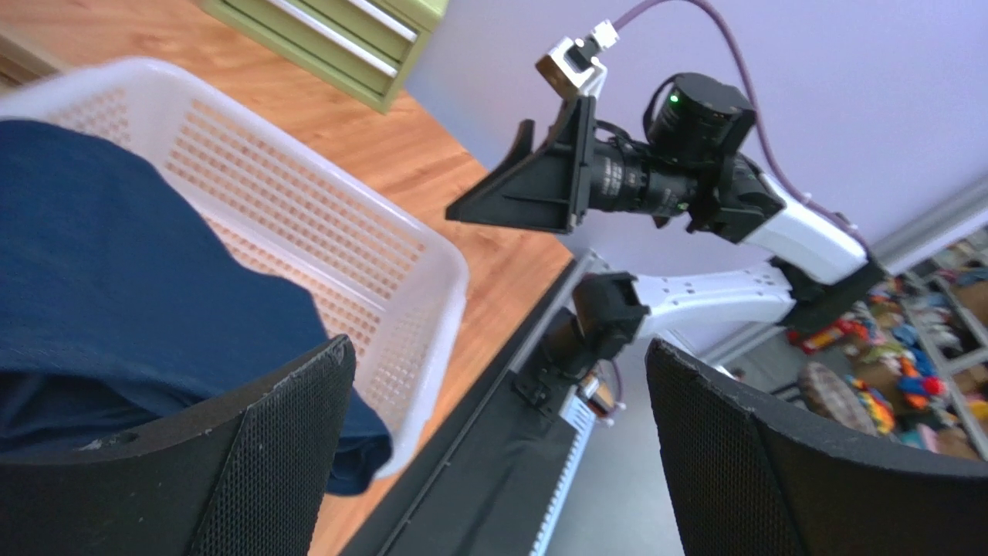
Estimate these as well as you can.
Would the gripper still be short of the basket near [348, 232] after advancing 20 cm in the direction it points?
Yes.
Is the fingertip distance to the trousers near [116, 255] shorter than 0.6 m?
Yes.
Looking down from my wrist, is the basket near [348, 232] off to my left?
Yes.
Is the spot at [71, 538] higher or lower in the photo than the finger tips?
Lower.
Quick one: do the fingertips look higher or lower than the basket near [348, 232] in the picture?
Lower.
